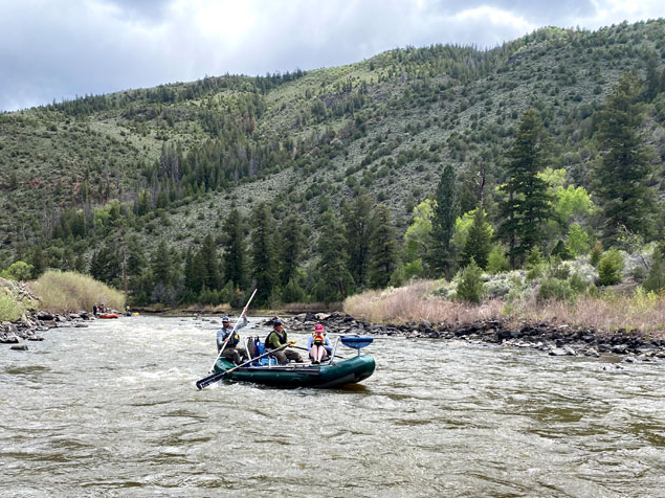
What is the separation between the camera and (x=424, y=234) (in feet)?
197

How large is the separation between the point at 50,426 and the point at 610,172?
41.7 m

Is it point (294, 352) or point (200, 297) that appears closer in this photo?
point (294, 352)

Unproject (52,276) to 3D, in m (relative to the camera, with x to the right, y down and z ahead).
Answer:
(-26.03, 2.59, 46.20)

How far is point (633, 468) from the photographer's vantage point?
24.9 ft

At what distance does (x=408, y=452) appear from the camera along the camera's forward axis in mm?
8419

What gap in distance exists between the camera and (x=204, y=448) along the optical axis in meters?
8.57

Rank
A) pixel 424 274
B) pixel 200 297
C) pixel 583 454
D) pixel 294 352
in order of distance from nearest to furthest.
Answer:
1. pixel 583 454
2. pixel 294 352
3. pixel 424 274
4. pixel 200 297

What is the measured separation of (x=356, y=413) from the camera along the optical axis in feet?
36.8

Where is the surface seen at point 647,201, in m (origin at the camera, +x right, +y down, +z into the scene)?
(24.12, -3.64, 38.17)

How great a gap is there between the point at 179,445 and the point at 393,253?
159 feet

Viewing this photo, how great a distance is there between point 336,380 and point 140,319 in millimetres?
38748

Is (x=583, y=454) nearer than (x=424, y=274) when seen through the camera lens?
Yes

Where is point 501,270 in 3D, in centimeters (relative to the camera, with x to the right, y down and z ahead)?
(1396, 178, 4125)

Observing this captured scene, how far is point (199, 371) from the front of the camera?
56.5 feet

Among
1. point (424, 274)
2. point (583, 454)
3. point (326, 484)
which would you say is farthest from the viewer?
point (424, 274)

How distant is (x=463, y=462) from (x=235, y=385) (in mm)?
8508

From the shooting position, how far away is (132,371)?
55.0ft

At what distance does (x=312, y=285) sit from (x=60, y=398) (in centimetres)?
5486

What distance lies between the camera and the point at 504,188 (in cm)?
4291

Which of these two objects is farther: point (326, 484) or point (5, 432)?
point (5, 432)

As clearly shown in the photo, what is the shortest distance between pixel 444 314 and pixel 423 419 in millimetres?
22018

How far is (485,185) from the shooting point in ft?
241
